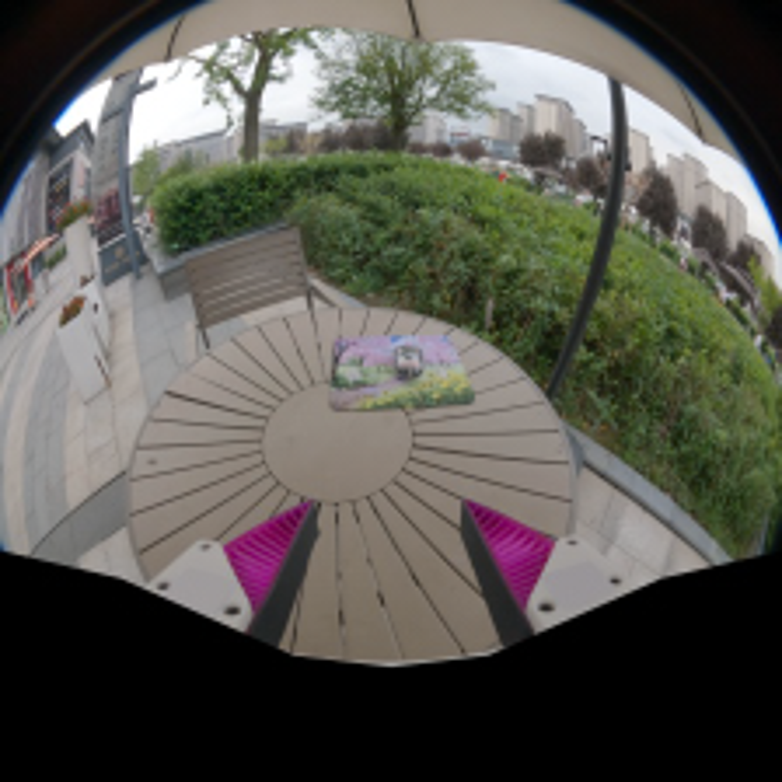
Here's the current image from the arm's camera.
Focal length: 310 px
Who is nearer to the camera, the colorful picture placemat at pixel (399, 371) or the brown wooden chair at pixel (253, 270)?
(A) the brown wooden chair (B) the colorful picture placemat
B
